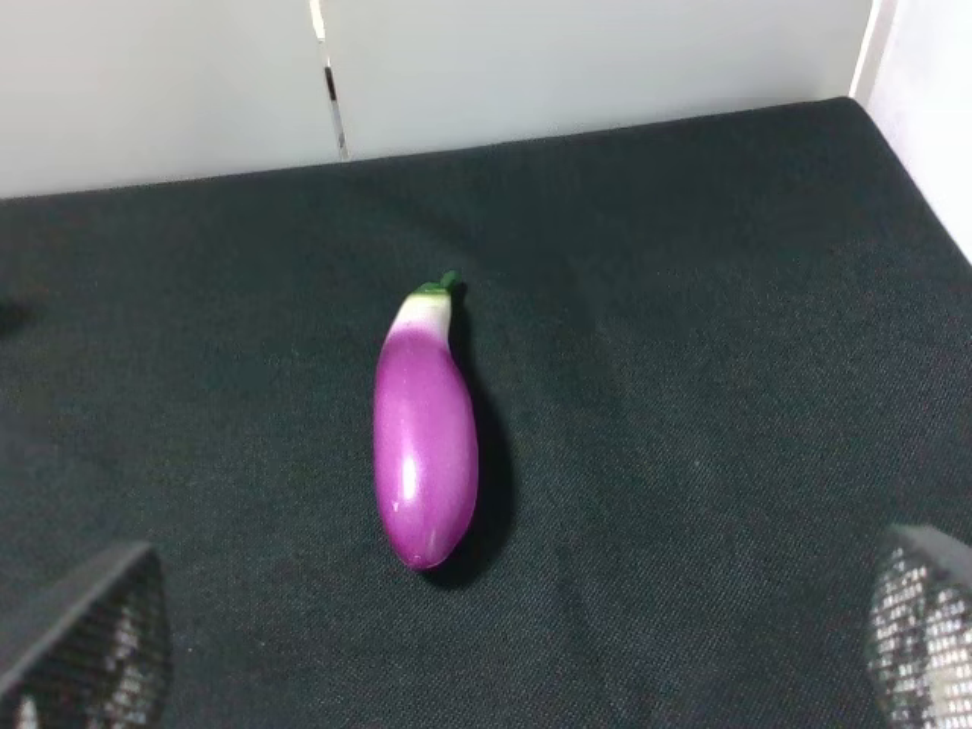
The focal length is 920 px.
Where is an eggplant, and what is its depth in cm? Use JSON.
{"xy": [426, 429], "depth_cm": 43.6}
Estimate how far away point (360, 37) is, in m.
0.637
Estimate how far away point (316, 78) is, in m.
0.654
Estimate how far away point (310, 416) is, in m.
0.496
